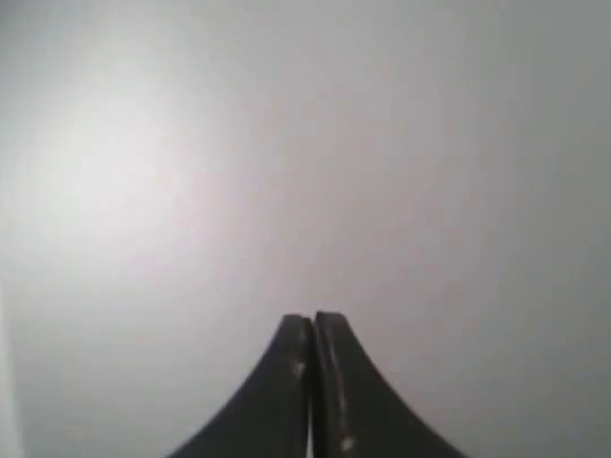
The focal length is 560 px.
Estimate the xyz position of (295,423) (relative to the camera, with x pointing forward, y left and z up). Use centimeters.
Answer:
(7.8, 0.1, -2.6)

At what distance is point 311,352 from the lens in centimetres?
10.0

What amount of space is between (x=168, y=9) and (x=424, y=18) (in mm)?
148

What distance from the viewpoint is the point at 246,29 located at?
31.3 cm

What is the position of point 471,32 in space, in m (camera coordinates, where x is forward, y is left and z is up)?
(0.297, -0.090, 0.106)

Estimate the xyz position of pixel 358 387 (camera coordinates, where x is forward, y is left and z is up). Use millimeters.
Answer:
(87, -8, -24)

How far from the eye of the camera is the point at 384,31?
30.3 centimetres

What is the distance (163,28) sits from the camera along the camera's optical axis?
0.320 metres

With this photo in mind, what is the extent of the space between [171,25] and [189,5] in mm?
17

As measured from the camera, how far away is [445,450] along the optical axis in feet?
0.233

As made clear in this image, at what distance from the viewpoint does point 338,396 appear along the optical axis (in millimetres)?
84

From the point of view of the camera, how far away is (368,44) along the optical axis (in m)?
0.302

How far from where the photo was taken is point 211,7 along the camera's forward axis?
0.321m

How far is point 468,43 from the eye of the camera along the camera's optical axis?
0.295 metres
